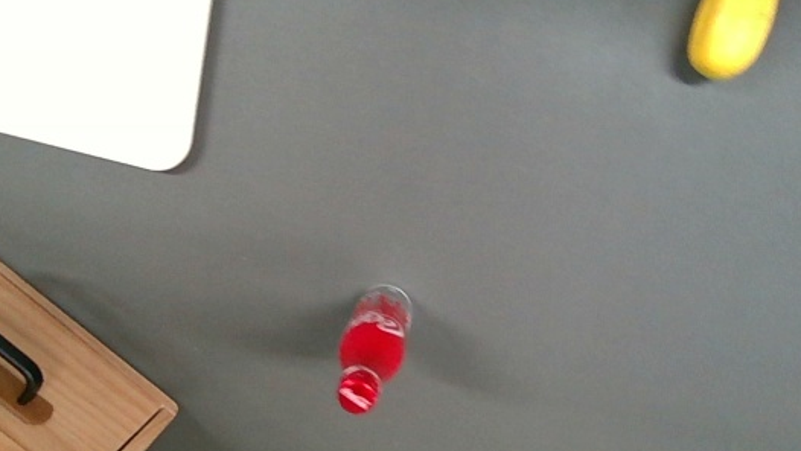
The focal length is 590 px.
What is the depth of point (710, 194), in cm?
53.6
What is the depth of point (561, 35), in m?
0.509
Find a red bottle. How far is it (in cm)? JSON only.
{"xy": [372, 343], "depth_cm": 45.8}
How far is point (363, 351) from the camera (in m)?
0.452
